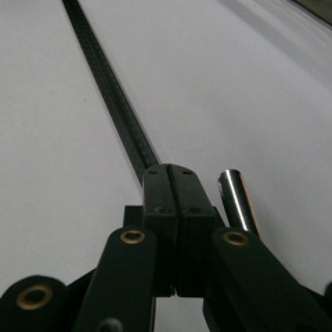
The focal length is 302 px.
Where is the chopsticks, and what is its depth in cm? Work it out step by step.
Position in the image: (111, 104)
Edges: (99, 93), (119, 83)
Size in pixels = √((119 − 99)² + (93 − 83)²) = 22 px
Physical size ≈ 1.2 cm
Depth = focal length × physical size / size in pixels = 302 × 1.2 / 22 = 16.5 cm
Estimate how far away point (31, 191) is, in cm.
15.3
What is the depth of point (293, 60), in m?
0.161
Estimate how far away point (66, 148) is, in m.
0.160
